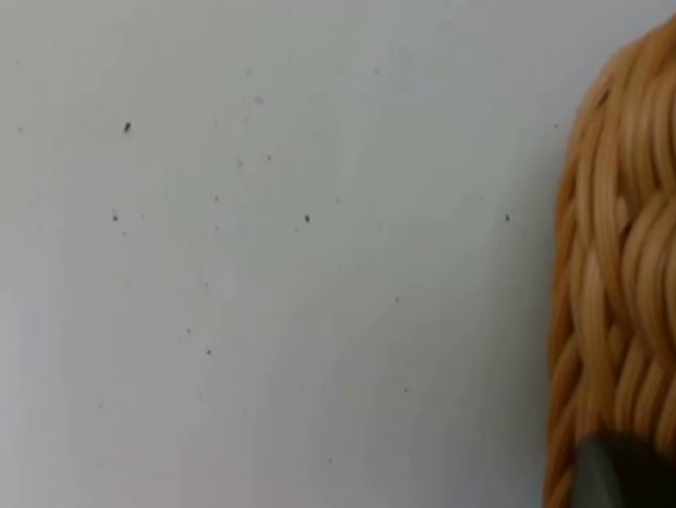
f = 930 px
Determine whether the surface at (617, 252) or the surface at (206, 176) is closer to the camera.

surface at (617, 252)

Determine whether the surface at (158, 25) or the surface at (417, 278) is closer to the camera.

surface at (158, 25)

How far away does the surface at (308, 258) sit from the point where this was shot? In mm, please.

153

